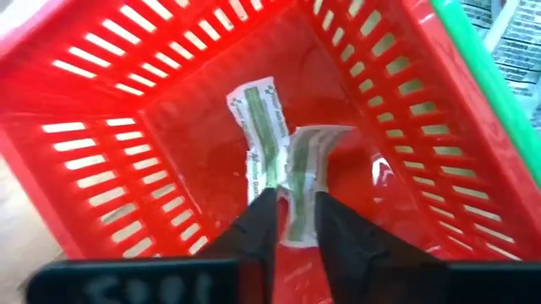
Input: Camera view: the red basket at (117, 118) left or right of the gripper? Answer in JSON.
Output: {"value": "left"}
